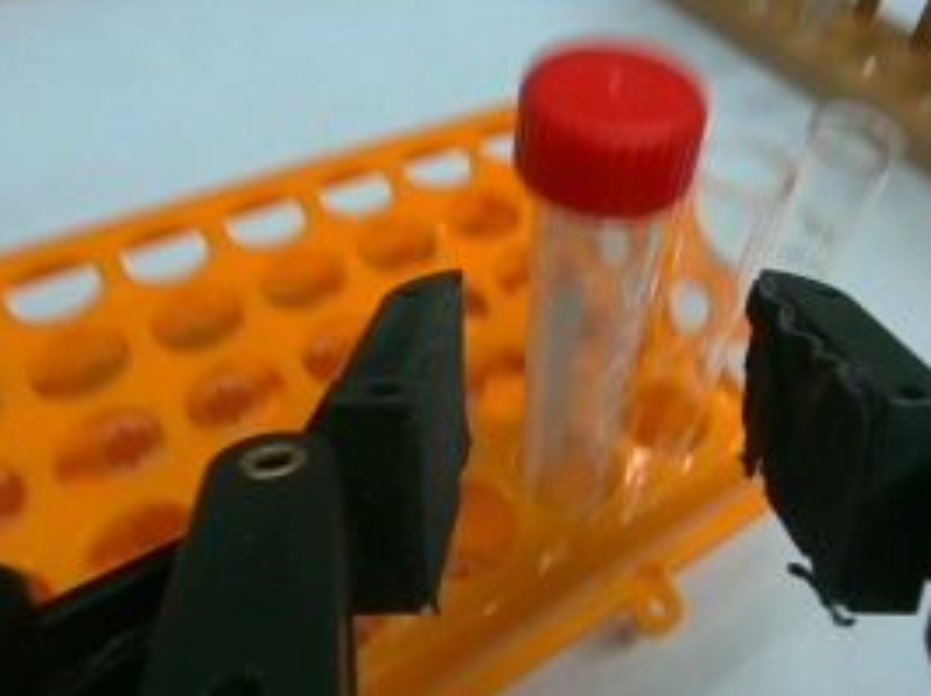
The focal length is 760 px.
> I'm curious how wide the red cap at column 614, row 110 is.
1.9 cm
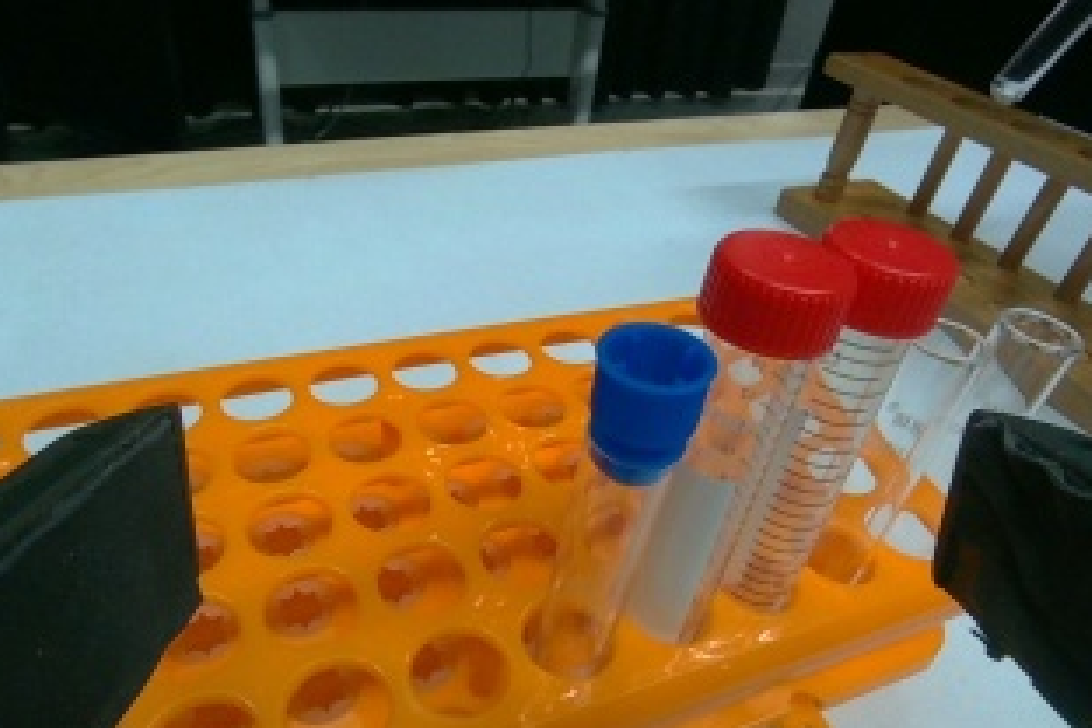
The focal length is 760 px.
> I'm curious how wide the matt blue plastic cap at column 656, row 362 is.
1.4 cm
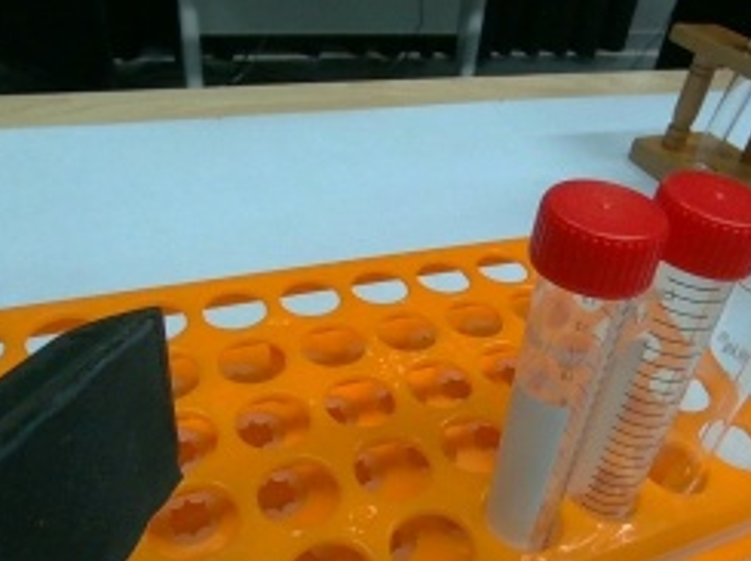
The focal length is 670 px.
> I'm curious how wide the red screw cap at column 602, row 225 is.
1.9 cm
